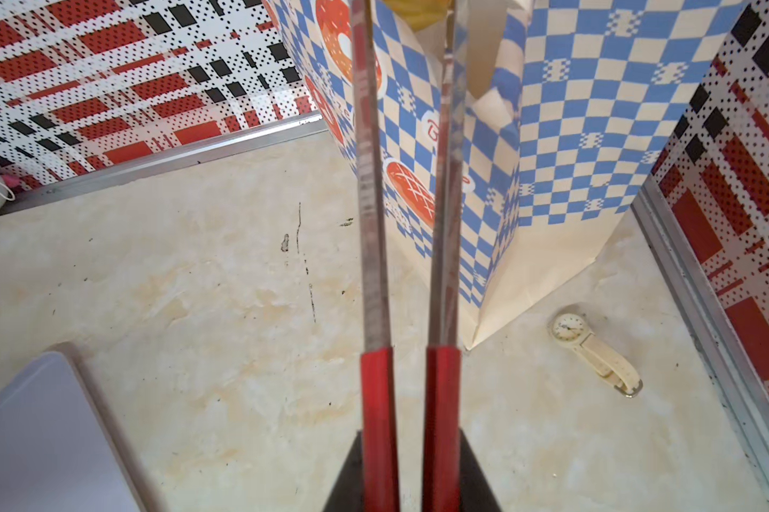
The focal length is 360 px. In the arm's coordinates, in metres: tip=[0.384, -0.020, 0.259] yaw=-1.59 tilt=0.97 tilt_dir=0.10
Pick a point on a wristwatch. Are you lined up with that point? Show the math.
Wristwatch: at (596, 351)
Going straight down, the gripper lands at: (405, 459)
Error right in the image ≈ 0.122 m
Error up in the image ≈ 0.073 m
Image right, in the arm's axes = (cos(yaw), sin(yaw)) = (cos(-1.59), sin(-1.59)) = (-0.019, -1.000)
Image up, in the arm's axes = (-sin(yaw), cos(yaw)) = (1.000, -0.019)
Move = error right × image right + error up × image up = 0.122 × (-0.019, -1.000) + 0.073 × (1.000, -0.019) = (0.071, -0.123) m
Target = tip + move = (0.384, -0.020) + (0.071, -0.123) = (0.455, -0.143) m
Length of the move = √(0.071² + (-0.123)²) = 0.142 m
Lined up (within 0.02 m)? 0.142 ≥ 0.02, so no
